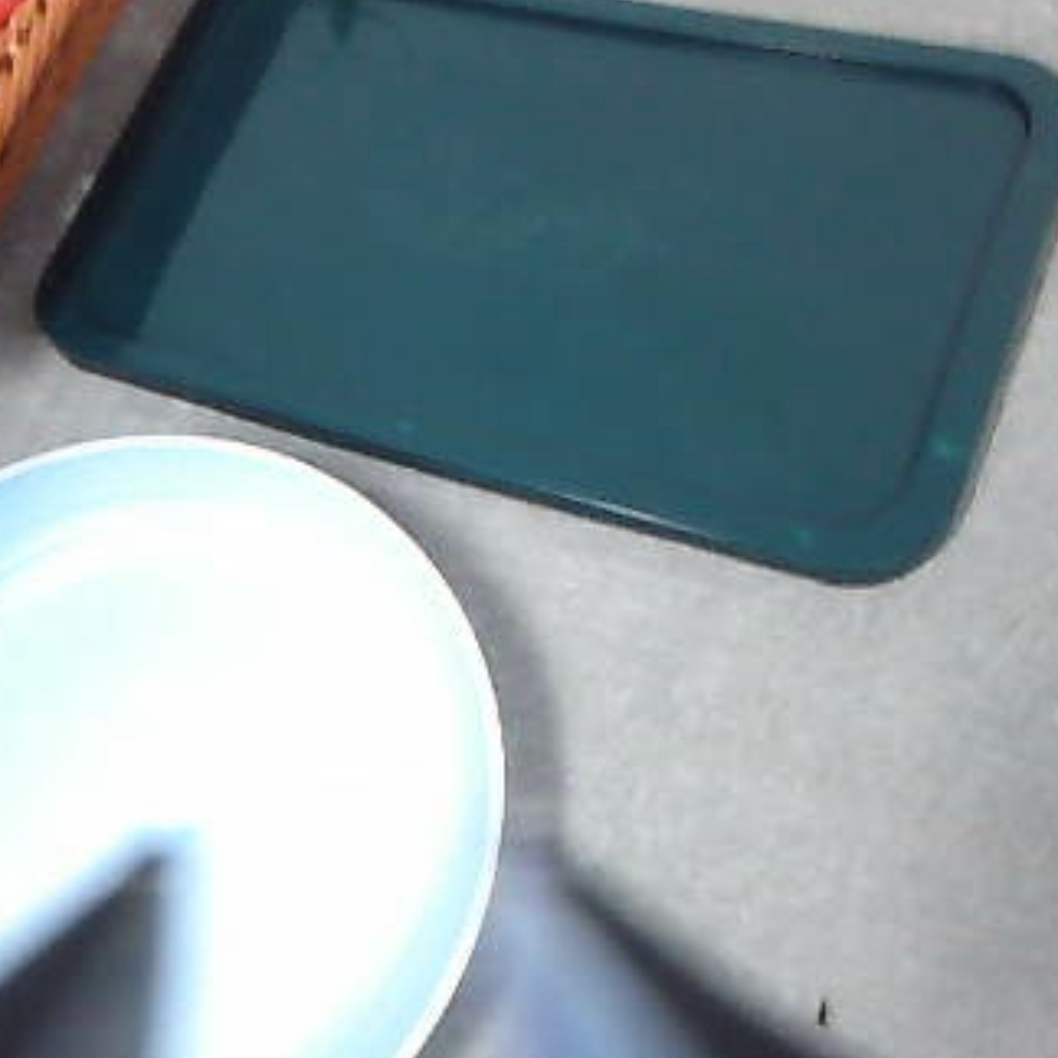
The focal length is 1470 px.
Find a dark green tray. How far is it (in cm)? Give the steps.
Pixel: (581, 240)
Edges: (137, 101), (1021, 347)
Span in pixels = √((1021 - 137)² + (347 - 101)²) = 918 px
Real span ≈ 27.1 cm
Depth = focal length × real span / span in pixels = 1470 × 27.1 / 918 = 43.4 cm
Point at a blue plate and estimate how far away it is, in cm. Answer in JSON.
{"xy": [60, 686], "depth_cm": 39.5}
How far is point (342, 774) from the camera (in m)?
0.367
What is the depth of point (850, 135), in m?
0.409
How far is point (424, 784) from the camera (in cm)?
36.1
